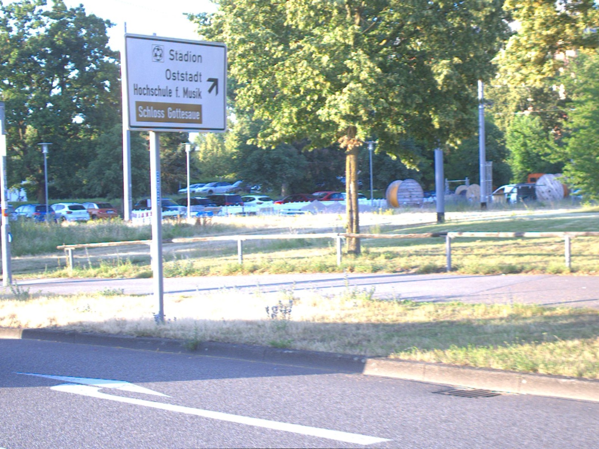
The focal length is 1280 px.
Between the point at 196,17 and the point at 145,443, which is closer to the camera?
the point at 145,443

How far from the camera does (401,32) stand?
83.6ft

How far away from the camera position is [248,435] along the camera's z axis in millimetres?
8342

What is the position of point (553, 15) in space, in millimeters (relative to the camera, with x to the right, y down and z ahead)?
(2724, -2236, 13825)

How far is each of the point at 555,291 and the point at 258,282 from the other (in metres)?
5.77

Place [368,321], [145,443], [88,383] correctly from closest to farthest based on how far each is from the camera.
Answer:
1. [145,443]
2. [88,383]
3. [368,321]

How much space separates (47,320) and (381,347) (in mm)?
4917

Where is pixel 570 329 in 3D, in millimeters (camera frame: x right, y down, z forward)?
(2895, 1108, 13747)

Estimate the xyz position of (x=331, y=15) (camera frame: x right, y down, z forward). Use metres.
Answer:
(0.58, -3.80, 23.41)

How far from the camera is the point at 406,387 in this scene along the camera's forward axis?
10.7 meters

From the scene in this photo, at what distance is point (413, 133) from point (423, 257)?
2424 mm

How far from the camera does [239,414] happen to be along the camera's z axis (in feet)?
30.4

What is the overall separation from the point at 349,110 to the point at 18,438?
16.3 metres

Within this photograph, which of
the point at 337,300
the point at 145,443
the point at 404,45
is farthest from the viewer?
the point at 404,45

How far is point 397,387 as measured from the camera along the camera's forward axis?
35.2 ft

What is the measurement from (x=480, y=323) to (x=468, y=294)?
10.9 ft

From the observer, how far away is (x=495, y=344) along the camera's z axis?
12422 mm

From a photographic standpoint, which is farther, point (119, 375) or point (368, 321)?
point (368, 321)

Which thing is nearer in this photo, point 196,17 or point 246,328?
point 246,328

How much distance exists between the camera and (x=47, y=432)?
8.60m

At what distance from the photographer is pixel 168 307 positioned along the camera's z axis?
56.6 feet

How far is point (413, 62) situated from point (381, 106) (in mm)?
2061

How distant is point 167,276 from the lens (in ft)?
83.5
